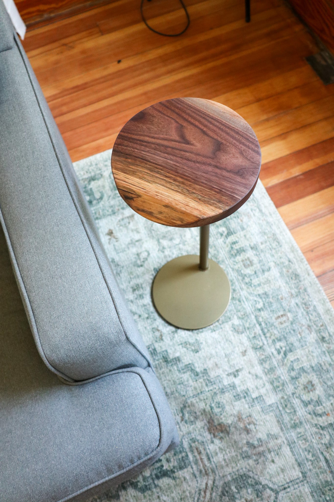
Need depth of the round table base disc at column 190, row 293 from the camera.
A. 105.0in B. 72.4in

B

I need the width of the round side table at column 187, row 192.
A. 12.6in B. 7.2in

A

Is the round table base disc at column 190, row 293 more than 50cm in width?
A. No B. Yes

A

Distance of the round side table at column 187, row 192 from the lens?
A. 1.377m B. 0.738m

A

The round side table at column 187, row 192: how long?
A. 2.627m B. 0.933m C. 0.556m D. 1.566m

C

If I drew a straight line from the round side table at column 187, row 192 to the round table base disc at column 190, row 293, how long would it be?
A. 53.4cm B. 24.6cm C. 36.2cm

A

